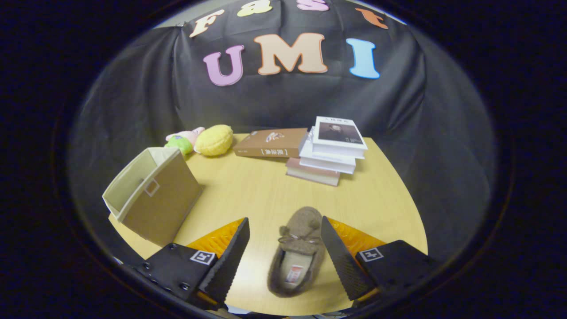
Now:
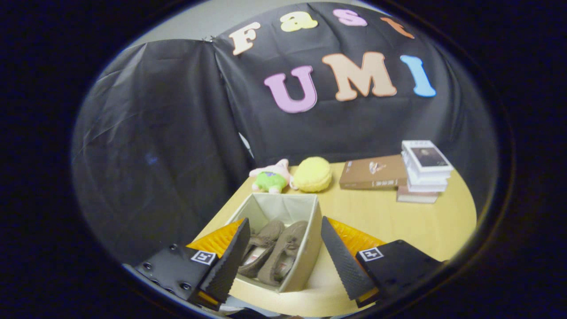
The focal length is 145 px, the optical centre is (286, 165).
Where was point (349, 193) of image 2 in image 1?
[241, 160]
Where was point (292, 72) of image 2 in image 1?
[226, 51]
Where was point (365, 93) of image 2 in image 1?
[289, 68]
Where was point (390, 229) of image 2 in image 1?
[264, 199]
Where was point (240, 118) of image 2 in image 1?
[177, 90]
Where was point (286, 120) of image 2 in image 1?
[215, 92]
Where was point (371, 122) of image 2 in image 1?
[293, 97]
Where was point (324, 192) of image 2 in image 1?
[219, 157]
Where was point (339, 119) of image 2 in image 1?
[260, 93]
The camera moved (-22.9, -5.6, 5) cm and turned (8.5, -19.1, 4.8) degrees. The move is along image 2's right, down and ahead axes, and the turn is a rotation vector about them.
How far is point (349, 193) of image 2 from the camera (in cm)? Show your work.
Same point in image 1: (241, 160)
Lens distortion: too large to triangulate
Depth by eye ≈ 50.5 cm
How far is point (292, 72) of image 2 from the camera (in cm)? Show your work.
Same point in image 1: (226, 51)
Lens distortion: too large to triangulate
Depth by eye ≈ 68.3 cm
